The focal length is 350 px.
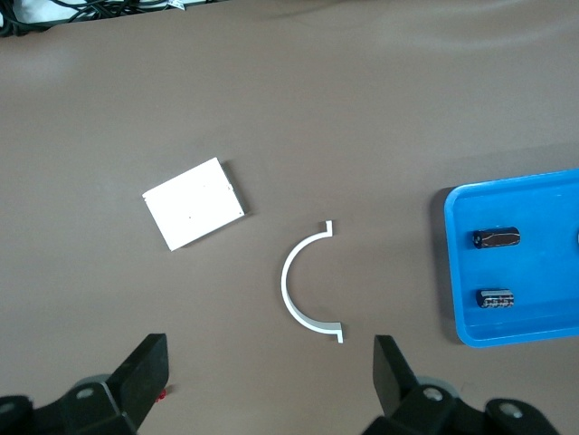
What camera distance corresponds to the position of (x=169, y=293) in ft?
1.934

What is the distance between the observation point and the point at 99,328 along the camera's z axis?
595 millimetres

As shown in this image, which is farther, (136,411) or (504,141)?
(504,141)

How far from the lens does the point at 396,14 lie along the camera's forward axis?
0.554 m

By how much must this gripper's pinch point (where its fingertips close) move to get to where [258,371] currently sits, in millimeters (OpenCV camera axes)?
(-48, 193, 433)

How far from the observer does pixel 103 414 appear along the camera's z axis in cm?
9.2

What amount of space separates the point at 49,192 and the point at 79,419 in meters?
0.607

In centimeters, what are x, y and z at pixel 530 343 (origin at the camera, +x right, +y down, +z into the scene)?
(40.5, 20.7, 59.1)

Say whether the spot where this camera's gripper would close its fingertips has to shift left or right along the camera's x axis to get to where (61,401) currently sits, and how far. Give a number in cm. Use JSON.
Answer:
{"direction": "left", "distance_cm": 5.7}

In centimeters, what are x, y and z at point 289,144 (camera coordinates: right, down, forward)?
(-0.5, -12.4, 57.0)

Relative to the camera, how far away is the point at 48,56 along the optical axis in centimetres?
56.3

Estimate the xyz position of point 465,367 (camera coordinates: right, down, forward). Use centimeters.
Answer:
(29.6, 24.9, 59.5)

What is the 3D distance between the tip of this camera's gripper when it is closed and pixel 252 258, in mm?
423

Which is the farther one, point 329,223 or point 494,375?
point 494,375

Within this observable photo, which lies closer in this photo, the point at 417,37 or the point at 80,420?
the point at 80,420

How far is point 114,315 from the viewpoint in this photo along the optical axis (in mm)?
593

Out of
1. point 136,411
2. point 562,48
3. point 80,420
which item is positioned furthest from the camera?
point 562,48

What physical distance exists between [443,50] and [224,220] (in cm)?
44.1

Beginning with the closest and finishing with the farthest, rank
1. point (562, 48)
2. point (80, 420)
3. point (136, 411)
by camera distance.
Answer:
point (80, 420), point (136, 411), point (562, 48)

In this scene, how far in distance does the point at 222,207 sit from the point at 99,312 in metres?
0.287

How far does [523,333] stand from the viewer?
56.1cm

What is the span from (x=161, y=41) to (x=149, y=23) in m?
0.034

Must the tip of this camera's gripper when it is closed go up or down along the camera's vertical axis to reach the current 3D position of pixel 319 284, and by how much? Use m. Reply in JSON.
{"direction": "down", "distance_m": 0.042}

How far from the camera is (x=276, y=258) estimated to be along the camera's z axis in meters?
0.583

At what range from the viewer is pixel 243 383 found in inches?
23.60

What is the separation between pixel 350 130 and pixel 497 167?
0.248m

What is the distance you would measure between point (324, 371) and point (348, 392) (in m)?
0.057
